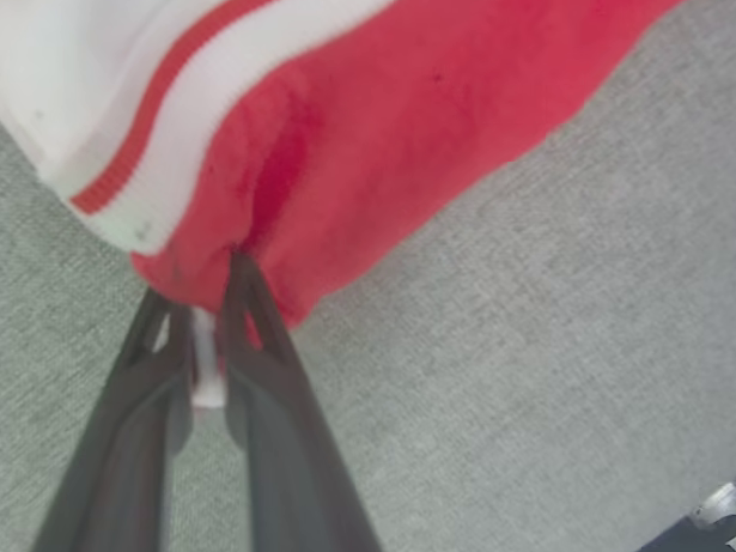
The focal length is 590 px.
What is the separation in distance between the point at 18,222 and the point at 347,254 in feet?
0.22

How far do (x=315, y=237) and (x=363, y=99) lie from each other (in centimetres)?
2.8

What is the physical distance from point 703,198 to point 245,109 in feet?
0.36

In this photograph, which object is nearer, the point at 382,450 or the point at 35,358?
the point at 35,358

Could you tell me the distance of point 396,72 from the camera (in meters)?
0.11

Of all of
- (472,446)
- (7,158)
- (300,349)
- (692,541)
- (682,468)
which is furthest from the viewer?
(692,541)

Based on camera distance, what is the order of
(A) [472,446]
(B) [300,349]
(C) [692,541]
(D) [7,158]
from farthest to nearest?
(C) [692,541]
(A) [472,446]
(B) [300,349]
(D) [7,158]

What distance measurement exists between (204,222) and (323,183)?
0.081 ft

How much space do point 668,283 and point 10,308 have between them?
152 mm

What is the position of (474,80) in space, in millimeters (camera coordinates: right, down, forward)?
(20, -37, 115)

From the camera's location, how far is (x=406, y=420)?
0.15 metres

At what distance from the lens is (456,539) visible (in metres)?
0.17

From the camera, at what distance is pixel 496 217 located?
0.14 metres

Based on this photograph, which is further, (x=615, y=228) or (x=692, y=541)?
(x=692, y=541)

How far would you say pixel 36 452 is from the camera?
0.12 m

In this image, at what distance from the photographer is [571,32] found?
0.12 metres

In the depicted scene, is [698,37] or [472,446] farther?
[472,446]

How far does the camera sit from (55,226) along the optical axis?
0.11m

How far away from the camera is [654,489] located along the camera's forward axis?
0.612 feet

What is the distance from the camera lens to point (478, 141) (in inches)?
4.79

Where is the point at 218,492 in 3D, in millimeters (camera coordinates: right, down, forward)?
(-36, 52, 140)

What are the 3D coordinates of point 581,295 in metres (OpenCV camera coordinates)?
(0.048, 0.004, 0.150)

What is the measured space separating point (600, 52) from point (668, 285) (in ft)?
0.21
